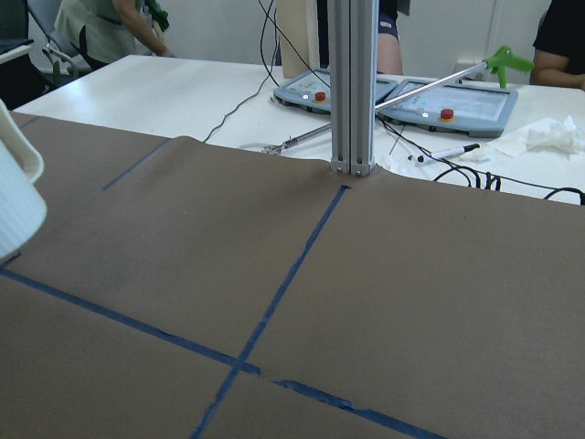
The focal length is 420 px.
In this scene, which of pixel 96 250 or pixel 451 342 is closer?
pixel 451 342

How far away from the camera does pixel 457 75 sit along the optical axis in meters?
1.07

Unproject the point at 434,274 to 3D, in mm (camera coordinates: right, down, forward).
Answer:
(173, 70, 519)

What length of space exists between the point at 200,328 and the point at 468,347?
0.957 feet

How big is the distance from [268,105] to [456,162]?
21.71 inches

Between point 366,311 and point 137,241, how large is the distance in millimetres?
345

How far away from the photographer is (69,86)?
144.1cm

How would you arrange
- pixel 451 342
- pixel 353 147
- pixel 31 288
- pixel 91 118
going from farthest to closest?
pixel 91 118
pixel 353 147
pixel 31 288
pixel 451 342

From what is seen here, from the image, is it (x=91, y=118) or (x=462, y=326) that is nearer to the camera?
(x=462, y=326)

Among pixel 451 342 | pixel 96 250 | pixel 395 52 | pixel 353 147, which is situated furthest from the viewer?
pixel 395 52

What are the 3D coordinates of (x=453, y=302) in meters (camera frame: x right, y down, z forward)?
(0.183, 0.096, 0.484)

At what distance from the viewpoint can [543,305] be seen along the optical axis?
0.47 m

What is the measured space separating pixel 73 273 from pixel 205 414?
295mm

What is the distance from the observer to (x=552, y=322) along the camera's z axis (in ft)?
1.49

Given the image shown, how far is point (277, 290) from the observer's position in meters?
0.52

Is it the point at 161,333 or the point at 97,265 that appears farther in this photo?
the point at 97,265

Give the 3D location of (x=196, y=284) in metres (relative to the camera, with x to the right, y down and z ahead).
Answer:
(-0.123, 0.085, 0.540)

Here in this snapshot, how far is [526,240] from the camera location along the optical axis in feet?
1.81

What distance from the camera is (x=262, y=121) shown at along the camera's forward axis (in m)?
1.12

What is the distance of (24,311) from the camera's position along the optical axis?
52.7cm

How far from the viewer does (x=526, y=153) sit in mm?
889

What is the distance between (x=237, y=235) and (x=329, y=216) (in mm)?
138

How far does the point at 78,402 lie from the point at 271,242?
0.958 ft
